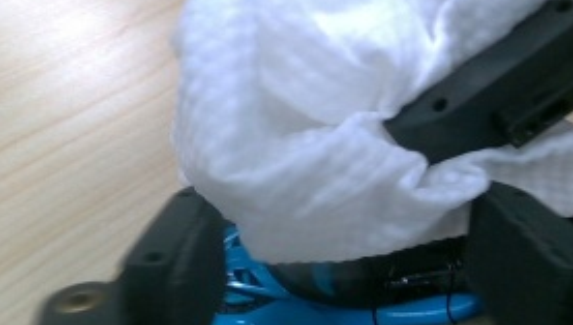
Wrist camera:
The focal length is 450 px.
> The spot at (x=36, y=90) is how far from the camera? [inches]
The spot at (x=36, y=90) sits about 8.5 in away.
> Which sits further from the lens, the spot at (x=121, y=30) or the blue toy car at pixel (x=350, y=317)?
I'd go with the spot at (x=121, y=30).
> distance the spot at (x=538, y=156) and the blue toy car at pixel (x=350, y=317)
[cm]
They're about 7.2 cm apart.
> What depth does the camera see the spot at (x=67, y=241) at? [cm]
Roughly 17.0 cm from the viewpoint.
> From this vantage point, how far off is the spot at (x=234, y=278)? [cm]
Its depth is about 14.2 cm.
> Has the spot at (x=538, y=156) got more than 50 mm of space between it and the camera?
yes
